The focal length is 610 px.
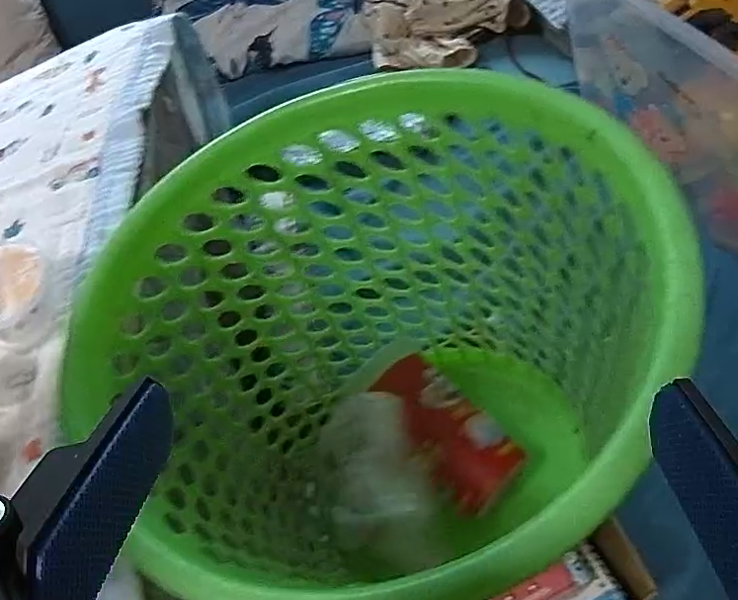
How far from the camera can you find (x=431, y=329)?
1.441 ft

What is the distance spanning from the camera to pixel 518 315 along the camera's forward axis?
1.306 ft

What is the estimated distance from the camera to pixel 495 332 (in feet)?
1.395

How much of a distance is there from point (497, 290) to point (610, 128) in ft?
0.546

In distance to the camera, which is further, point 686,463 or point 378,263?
point 378,263

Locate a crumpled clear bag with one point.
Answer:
(377,484)

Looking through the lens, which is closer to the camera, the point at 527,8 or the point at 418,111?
the point at 418,111

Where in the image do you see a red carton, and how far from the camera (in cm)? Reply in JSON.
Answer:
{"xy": [455, 435], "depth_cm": 37.0}

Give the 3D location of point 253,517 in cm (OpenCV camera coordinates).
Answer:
(-6.1, 11.6, 30.5)

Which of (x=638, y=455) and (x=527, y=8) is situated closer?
(x=638, y=455)

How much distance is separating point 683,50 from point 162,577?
1.954ft

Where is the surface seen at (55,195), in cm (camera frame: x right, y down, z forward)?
(-22.9, -6.9, 39.7)

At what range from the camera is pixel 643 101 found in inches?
24.67

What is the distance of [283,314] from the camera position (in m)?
0.382

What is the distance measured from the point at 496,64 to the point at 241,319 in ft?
2.453

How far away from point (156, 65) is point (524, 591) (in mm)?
529

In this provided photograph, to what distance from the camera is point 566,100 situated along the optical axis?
260mm

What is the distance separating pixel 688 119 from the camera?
55.5cm

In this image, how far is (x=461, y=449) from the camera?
365 mm
